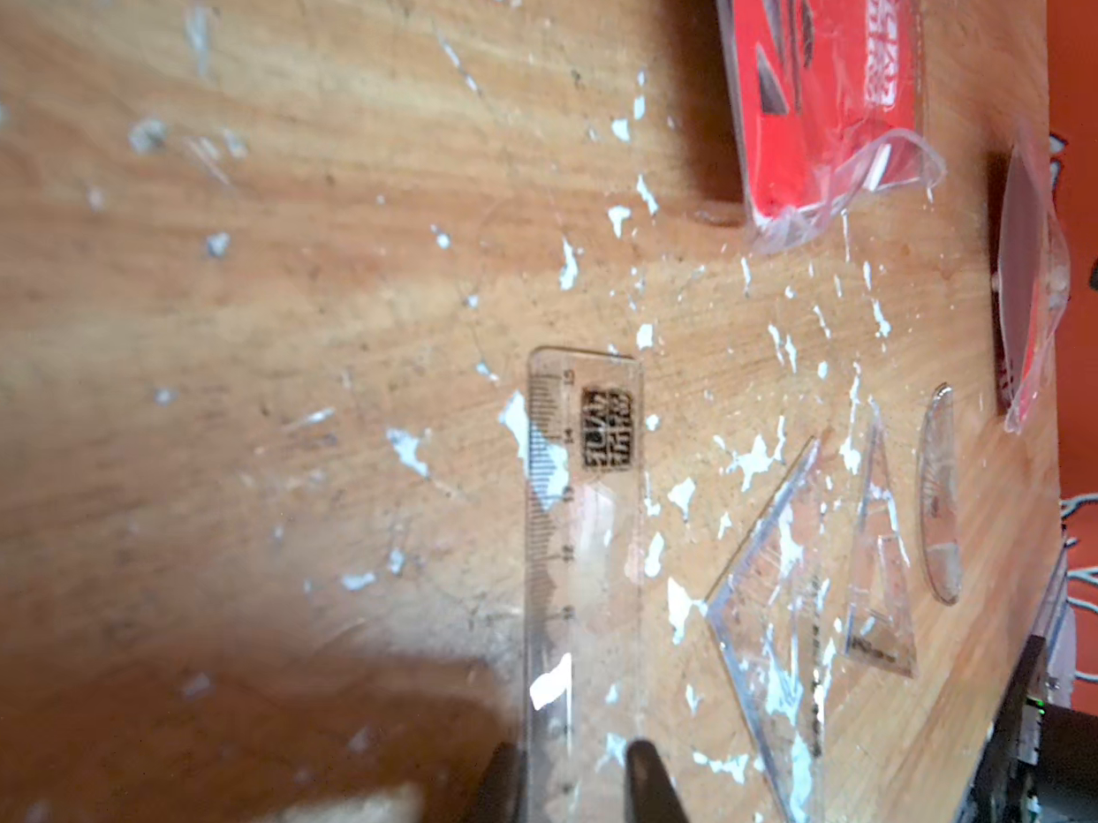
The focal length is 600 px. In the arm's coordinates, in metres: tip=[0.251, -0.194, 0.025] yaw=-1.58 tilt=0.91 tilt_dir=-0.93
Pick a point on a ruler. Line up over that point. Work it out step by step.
Ruler: pixel (583, 700)
Going straight down, the gripper lands at: (531, 749)
Offset right in the picture ≈ 0.012 m
Offset up in the picture ≈ 0.004 m
Picture right, in the arm's axes = (cos(yaw), sin(yaw)) = (cos(-1.58), sin(-1.58)) = (-0.009, -1.000)
Picture up, in the arm's axes = (-sin(yaw), cos(yaw)) = (1.000, -0.009)
Move = offset right × picture right + offset up × picture up = 0.012 × (-0.009, -1.000) + 0.004 × (1.000, -0.009) = (0.004, -0.012) m
Goal = tip + move = (0.251, -0.194) + (0.004, -0.012) = (0.255, -0.206) m
Length of the move = √(0.004² + (-0.012)²) = 0.013 m
Lined up before the move (within 0.02 m)? 0.013 < 0.02, so yes
